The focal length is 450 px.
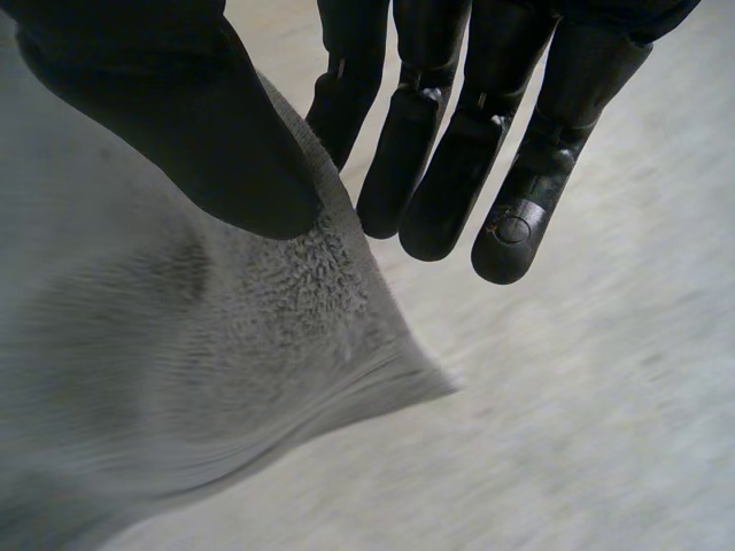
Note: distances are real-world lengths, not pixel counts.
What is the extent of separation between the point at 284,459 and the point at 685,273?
0.65 meters

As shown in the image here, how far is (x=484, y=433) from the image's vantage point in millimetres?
572

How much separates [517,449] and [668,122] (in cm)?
62.5

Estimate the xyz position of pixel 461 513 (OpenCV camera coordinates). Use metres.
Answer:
(0.116, 0.289, 0.535)

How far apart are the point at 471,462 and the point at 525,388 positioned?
0.12 meters

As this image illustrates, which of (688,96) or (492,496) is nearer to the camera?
(492,496)

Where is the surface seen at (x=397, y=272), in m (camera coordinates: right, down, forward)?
(0.047, 0.001, 0.623)

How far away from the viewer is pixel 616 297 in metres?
0.66

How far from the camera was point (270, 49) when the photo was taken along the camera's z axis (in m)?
0.71

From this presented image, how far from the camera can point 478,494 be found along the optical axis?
0.55 meters

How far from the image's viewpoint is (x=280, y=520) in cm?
50.4

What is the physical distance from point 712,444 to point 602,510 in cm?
19.6

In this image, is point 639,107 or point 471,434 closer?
point 471,434

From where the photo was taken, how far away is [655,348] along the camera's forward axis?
64.7cm

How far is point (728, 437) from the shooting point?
2.039 ft

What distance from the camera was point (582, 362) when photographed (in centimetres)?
62.4

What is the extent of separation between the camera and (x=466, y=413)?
57.7 cm

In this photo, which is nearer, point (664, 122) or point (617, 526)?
point (617, 526)

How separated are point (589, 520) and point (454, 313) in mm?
304

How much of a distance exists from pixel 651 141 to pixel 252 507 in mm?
823

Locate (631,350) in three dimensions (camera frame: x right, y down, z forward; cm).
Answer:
(38.1, 11.3, 64.0)
